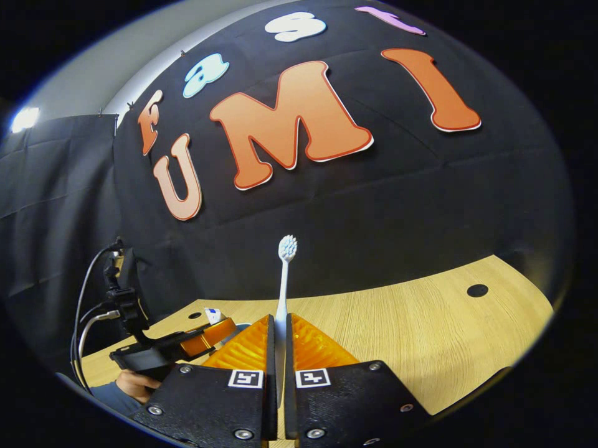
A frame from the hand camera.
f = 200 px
How far off is the point at (x=263, y=313) from whoever took this picture?
(A) 49.6 cm (B) 74.2 cm
-> A
Which sits closer to the camera, the point at (x=243, y=215) or the point at (x=110, y=227), in this frame?
(A) the point at (x=110, y=227) (B) the point at (x=243, y=215)
-> B
distance the point at (x=402, y=154) and the point at (x=110, y=227)
(A) 121.0 cm (B) 77.0 cm
-> A
Tell me how far it is between the point at (x=265, y=253) and the point at (x=221, y=231).
(A) 16.4 cm (B) 35.2 cm (C) 7.6 cm (D) 3.6 cm
-> A
Work out how far the point at (x=402, y=154) is from the camera's viewpoint.
(A) 24.6 cm (B) 35.2 cm (C) 17.3 cm (D) 12.1 cm
-> B
Which one is farther, camera-wise: the point at (x=265, y=253) or the point at (x=425, y=294)?
(A) the point at (x=265, y=253) (B) the point at (x=425, y=294)
-> A
Depth reading at the point at (x=221, y=231)?
(A) 97.7 cm (B) 57.9 cm
-> B
